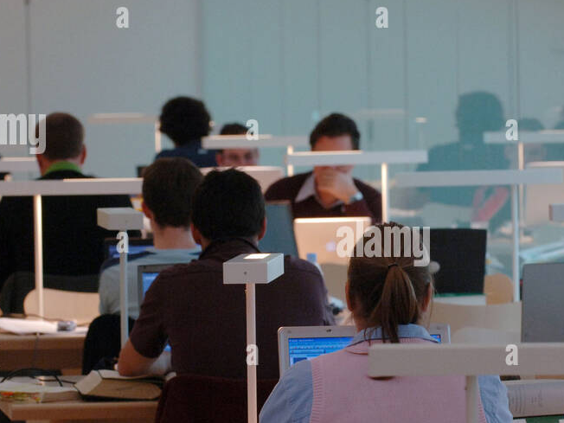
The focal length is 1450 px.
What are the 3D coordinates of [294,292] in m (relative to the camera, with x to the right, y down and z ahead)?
(0.03, 0.19, 3.35)

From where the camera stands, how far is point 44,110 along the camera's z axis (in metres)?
10.3

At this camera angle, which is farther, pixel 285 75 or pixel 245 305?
pixel 285 75

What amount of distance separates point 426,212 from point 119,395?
165 inches

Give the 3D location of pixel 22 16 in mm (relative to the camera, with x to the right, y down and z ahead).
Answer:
(-1796, -1351, 10284)

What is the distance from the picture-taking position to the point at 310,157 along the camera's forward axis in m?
5.11

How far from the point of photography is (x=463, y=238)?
507 cm

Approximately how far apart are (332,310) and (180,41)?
21.8ft

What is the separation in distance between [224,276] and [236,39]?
7.45 m

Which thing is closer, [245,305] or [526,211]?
[245,305]

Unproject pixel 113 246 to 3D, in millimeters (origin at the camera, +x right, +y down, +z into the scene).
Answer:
(-485, 101, 4236)

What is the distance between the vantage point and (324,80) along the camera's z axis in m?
8.62

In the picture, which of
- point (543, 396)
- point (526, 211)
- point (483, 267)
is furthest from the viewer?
point (526, 211)

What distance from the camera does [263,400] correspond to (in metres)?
3.13

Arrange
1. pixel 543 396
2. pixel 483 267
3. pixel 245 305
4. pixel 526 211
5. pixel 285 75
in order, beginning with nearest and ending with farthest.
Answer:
pixel 543 396, pixel 245 305, pixel 483 267, pixel 526 211, pixel 285 75

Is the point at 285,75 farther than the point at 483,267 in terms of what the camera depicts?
Yes

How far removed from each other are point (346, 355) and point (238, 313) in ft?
3.07

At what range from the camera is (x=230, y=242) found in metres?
3.39

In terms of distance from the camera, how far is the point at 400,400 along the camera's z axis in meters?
2.30

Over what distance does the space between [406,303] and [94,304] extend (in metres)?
2.38

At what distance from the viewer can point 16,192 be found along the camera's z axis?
4.16m

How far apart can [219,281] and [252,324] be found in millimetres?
485

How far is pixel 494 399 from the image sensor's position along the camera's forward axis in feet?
7.89
